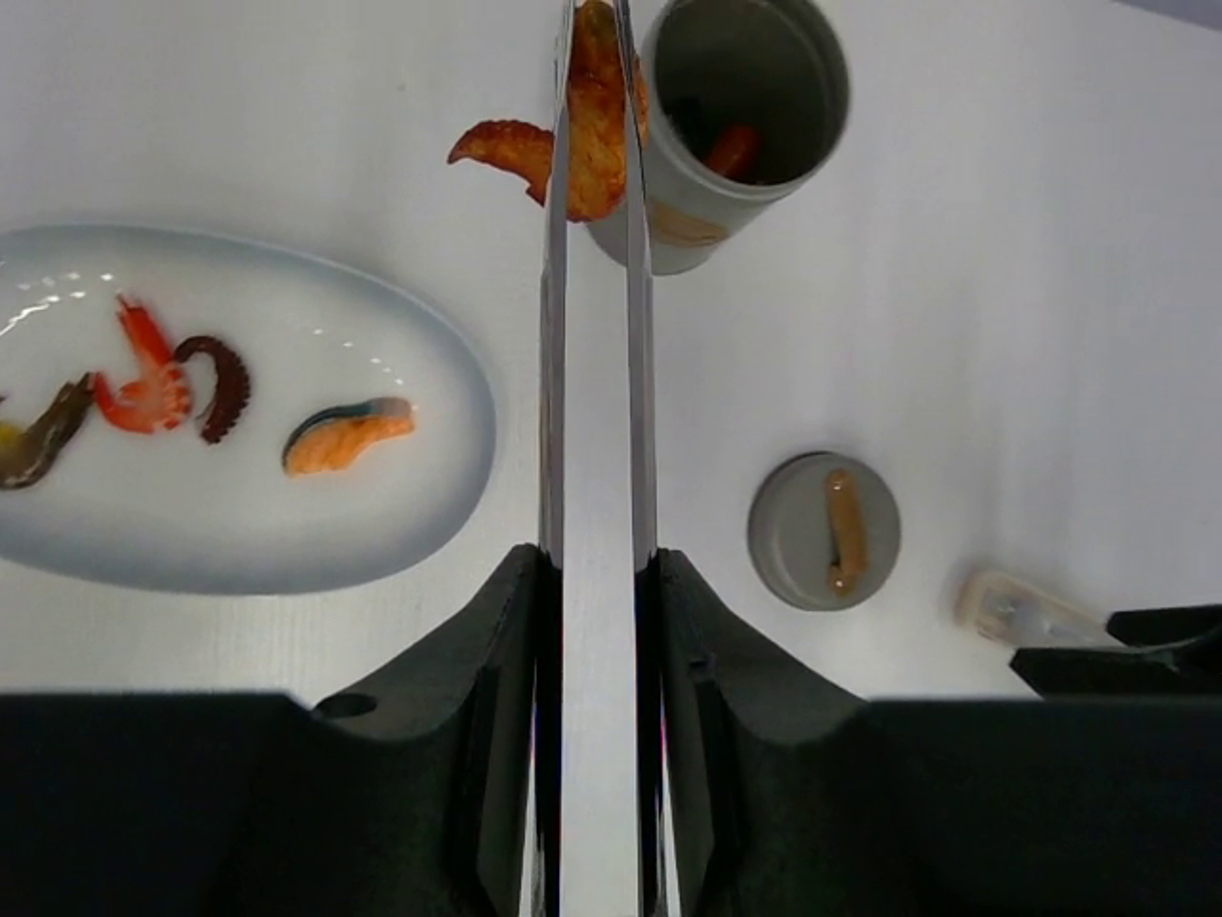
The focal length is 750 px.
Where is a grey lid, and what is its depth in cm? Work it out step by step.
Position in the image: (795, 545)
Edges: (824, 453), (824, 608)
Size in pixels = 608 - 453 = 155 px
Actual size ≈ 10.3 cm
Distance from the camera = focal length × actual size / size in pixels = 750 × 10.3 / 155 = 49.8 cm
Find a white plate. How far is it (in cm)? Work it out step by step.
Position in the image: (167, 511)
Edges: (248, 243), (248, 593)
Size in pixels = 593 - 243 = 350 px
Actual size ≈ 19.3 cm
Distance from the camera = focal length × actual size / size in pixels = 750 × 19.3 / 350 = 41.4 cm
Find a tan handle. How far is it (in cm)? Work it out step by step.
Position in the image: (850, 564)
Edges: (844, 470), (849, 592)
Size in pixels = √((849 - 844)² + (592 - 470)²) = 122 px
Actual size ≈ 8.1 cm
Distance from the camera = focal length × actual size / size in pixels = 750 × 8.1 / 122 = 49.8 cm
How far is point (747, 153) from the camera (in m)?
0.425
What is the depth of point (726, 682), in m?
0.080
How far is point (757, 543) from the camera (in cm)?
49.8
